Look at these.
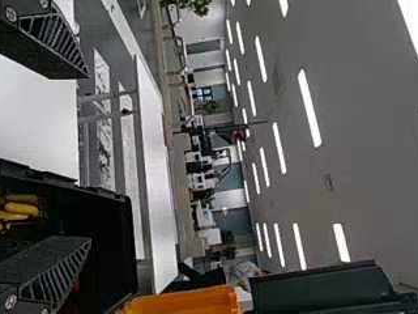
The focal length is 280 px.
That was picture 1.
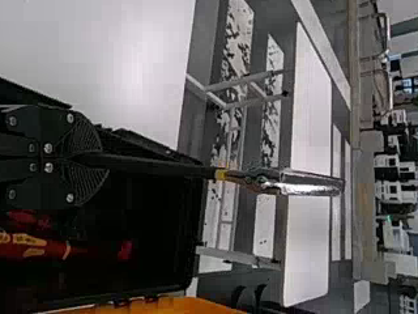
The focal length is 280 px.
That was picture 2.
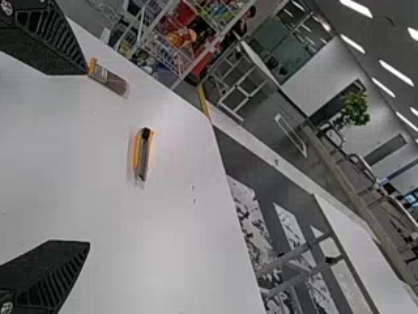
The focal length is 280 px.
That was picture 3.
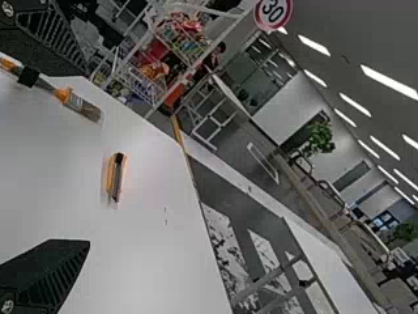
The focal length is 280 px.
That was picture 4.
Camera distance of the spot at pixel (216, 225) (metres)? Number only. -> 2.51
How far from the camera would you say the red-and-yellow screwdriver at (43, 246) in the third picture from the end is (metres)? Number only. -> 0.32
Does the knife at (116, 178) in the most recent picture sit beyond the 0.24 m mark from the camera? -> yes
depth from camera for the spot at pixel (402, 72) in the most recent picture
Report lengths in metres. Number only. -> 4.18
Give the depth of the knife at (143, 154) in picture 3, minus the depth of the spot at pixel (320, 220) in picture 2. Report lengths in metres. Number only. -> -0.89
